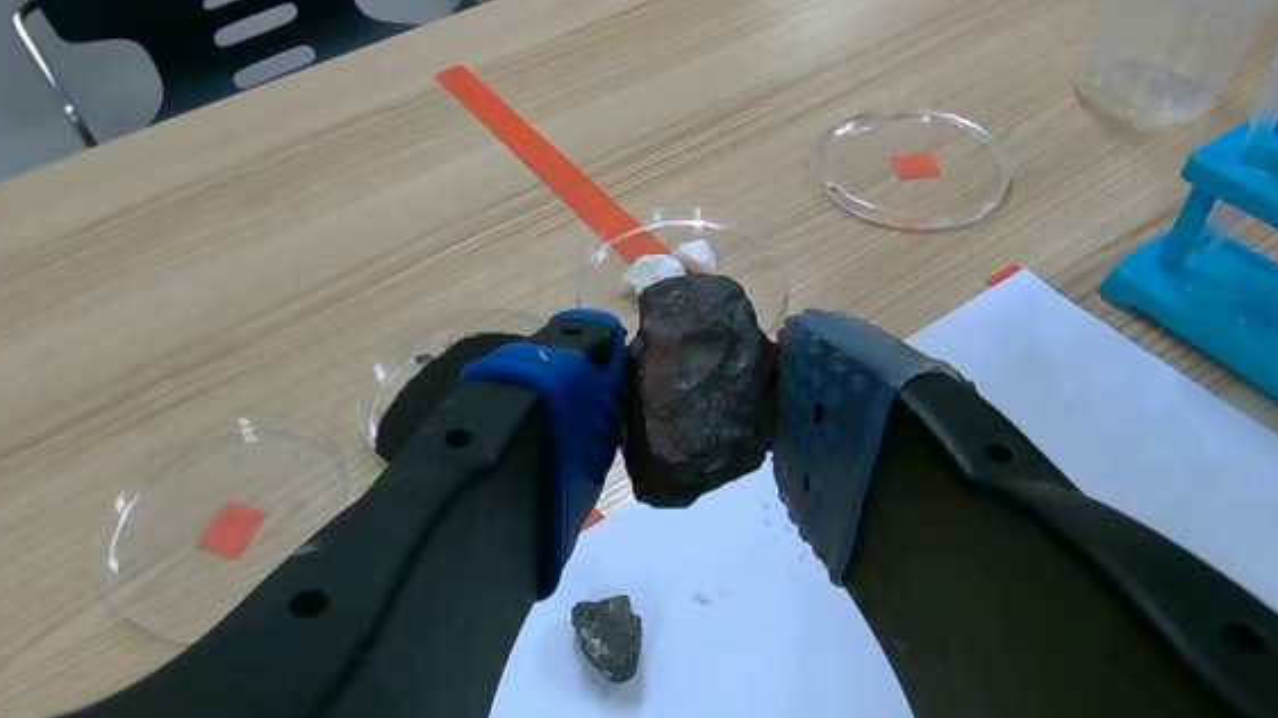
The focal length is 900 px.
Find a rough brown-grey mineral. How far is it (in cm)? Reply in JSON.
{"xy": [706, 362], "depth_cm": 12.9}
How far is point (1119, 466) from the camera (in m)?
0.310
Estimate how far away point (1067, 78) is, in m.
0.478
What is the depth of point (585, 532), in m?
0.310
